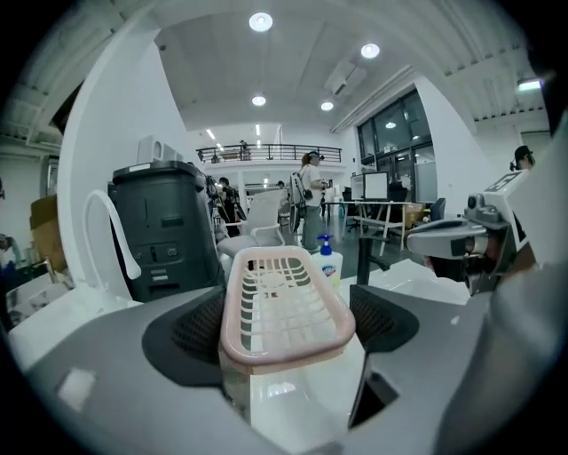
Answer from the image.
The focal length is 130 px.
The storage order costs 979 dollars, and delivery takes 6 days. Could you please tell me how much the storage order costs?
The storage order costs 979 dollars.
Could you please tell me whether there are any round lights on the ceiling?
Yes, there are several round lights on the ceiling.
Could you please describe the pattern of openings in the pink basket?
Rows of elongated slots
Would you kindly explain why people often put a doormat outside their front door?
People use a doormat so that visitors can wipe dirt off their shoes before coming inside.
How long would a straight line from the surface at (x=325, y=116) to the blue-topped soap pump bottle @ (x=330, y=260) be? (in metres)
7.11
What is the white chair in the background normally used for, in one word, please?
Sitting
